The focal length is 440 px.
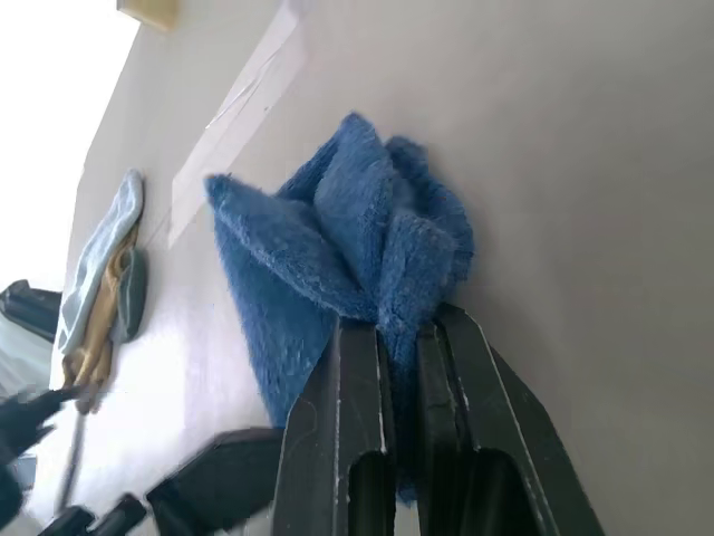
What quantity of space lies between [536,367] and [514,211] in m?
0.035

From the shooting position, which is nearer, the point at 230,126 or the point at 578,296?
the point at 578,296

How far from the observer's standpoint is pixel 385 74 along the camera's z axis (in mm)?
149

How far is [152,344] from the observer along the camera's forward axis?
0.295 m

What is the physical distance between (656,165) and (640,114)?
1.1 cm

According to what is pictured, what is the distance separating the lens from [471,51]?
0.396 ft

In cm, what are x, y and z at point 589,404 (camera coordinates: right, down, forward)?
(4.4, 2.5, 8.1)

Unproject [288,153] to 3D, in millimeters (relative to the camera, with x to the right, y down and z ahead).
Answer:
(-29, -51, 195)

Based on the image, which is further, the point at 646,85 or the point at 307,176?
the point at 307,176

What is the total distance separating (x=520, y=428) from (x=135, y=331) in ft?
1.071

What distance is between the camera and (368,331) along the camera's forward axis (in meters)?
0.075

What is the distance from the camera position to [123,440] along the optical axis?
12.04 inches

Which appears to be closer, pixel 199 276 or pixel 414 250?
pixel 414 250

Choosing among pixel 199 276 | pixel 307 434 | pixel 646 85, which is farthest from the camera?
pixel 199 276

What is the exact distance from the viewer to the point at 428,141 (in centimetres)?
12.7

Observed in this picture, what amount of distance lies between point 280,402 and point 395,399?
0.161 feet

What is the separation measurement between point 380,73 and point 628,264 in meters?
0.105

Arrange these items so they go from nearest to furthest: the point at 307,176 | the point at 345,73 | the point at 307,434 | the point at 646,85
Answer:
the point at 307,434
the point at 646,85
the point at 307,176
the point at 345,73

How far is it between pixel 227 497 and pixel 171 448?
0.109 metres

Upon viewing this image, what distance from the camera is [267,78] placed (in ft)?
0.752

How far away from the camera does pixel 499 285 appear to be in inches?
3.88

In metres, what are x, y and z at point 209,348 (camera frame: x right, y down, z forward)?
(-0.072, 0.040, 0.220)

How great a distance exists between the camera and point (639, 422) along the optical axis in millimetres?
75
